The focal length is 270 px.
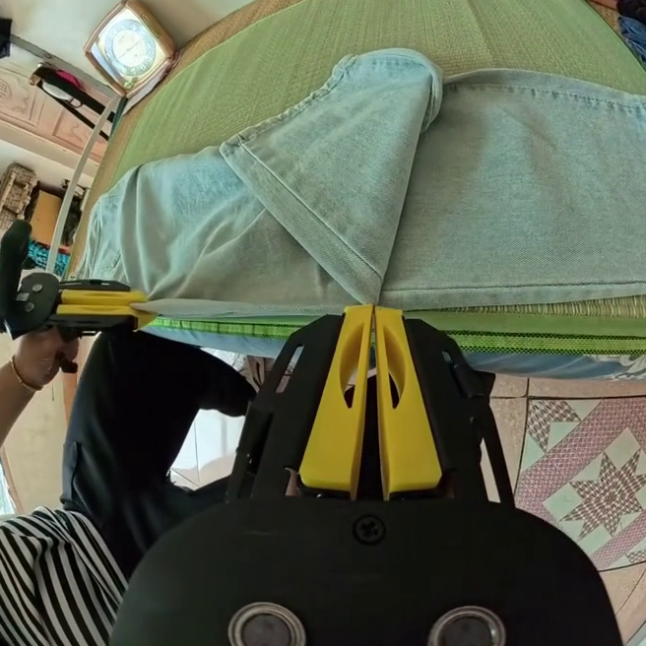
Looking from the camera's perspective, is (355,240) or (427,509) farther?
(355,240)

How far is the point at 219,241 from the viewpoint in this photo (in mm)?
291

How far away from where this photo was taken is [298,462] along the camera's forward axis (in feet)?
0.212

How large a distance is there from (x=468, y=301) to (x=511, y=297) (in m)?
0.032

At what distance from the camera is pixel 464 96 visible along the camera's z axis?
18.7 cm

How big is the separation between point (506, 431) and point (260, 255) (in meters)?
0.790

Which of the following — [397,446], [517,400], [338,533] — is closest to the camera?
[338,533]

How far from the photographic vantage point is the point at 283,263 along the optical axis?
252 mm

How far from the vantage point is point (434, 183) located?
19.9 cm

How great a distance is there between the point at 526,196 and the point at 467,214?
0.169ft

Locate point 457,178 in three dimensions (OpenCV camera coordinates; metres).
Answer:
(0.107, -0.120, 0.191)

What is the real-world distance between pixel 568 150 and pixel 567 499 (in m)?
0.942

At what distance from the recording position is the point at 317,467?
6.3cm

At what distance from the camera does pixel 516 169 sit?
16.6cm

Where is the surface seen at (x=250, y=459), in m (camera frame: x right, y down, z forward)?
(-0.020, 0.036, 0.068)

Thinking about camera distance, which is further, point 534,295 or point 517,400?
point 517,400

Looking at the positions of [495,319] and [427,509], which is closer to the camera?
[427,509]

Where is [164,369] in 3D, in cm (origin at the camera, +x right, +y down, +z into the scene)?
(-29.2, 8.4, 46.7)

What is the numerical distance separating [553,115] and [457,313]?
215mm

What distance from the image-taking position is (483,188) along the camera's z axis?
180 mm

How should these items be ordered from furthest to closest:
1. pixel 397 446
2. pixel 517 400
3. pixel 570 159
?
1. pixel 517 400
2. pixel 570 159
3. pixel 397 446

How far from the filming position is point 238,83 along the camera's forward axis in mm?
388

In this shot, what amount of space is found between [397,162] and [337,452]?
0.705 feet
